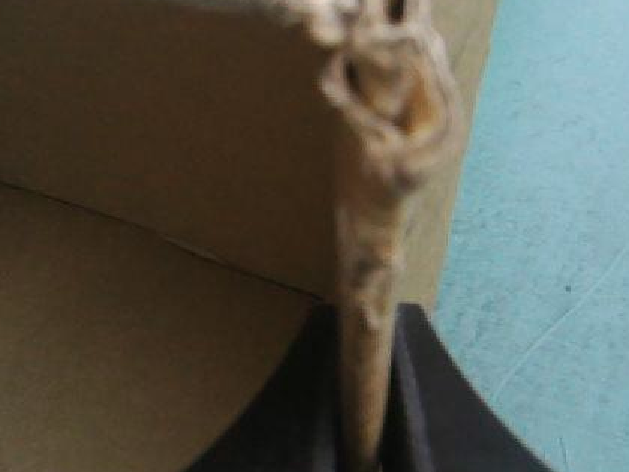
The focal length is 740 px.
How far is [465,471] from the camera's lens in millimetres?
76

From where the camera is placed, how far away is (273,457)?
0.08 meters

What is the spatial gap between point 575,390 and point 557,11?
0.18 metres

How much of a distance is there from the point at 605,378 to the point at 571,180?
0.08 m

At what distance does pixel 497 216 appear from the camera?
0.28 metres

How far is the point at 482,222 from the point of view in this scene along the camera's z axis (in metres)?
0.28

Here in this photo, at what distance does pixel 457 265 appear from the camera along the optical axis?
0.27m

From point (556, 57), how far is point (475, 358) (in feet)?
0.48

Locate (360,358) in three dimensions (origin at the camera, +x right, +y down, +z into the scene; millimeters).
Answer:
(6, 16, 102)

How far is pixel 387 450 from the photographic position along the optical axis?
0.338ft

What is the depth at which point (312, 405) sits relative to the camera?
8.9 cm

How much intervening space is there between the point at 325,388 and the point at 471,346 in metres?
0.17

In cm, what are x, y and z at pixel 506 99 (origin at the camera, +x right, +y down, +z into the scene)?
(8.1, -5.7, 30.5)

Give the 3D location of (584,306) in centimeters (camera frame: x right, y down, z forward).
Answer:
(9.4, 2.5, 25.8)

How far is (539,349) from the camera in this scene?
251mm

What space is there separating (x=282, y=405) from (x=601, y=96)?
259 mm

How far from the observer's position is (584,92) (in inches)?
12.01

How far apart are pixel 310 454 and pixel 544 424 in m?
0.18
